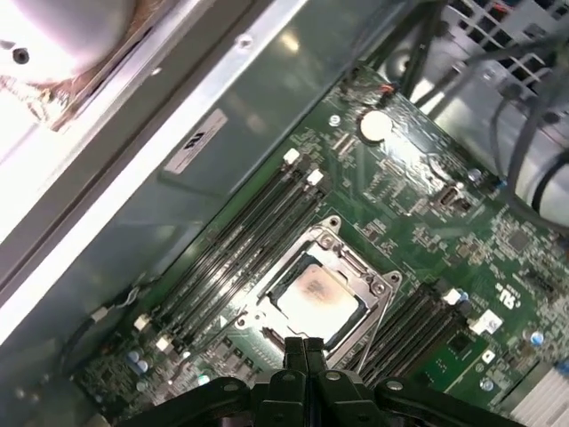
[request] Any idea how far the case wall located at column 179, row 133 is from the spot at column 507, row 347?
[reply] 9.8 inches.
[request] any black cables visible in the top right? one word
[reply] Yes
[request] How far is the case wall located at column 179, row 133 from where the picture was taken?
[reply] 3.8 inches.
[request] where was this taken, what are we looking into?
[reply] Inside an open computer case
[request] Give me the range from the camera to the pale square located at column 313, row 288.
[reply] 9.1 inches.
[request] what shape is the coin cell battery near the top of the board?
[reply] It's a round, flat disc.
